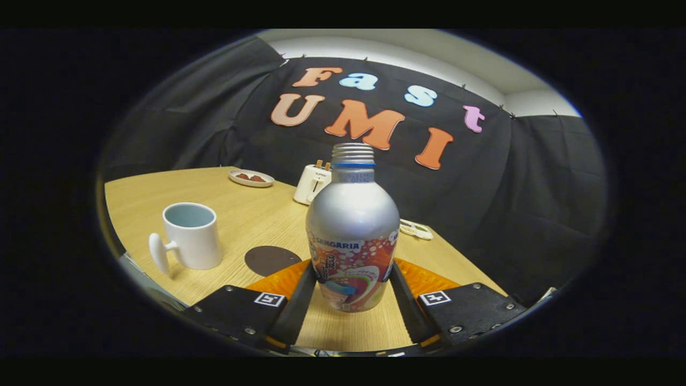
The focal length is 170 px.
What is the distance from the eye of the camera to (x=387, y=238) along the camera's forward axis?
0.108 meters

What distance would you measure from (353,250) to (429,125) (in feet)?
3.114

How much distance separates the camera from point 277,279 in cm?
10.5

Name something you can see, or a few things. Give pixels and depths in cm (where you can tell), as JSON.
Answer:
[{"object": "table", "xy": [252, 214], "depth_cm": 40.3}, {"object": "white toaster", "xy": [312, 184], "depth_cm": 67.1}, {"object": "small plate", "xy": [251, 178]}, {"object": "white ceramic cup", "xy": [192, 236]}]

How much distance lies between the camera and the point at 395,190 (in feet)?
2.886

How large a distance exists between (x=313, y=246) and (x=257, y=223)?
320 mm

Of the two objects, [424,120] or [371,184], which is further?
[424,120]

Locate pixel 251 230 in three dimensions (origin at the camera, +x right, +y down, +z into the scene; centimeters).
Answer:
(-21.3, 8.7, 33.1)

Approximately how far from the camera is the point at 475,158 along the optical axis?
0.783 meters

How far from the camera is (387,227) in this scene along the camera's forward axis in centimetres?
10.5

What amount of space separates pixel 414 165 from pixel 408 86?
56.1 centimetres

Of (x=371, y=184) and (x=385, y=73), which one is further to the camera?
(x=385, y=73)

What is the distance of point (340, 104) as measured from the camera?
0.831 meters

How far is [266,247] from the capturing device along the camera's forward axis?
0.951 ft

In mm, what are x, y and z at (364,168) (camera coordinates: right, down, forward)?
(11, -21, 110)

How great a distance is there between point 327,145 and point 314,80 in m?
0.522

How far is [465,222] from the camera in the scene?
0.839 meters

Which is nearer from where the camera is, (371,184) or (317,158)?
(371,184)
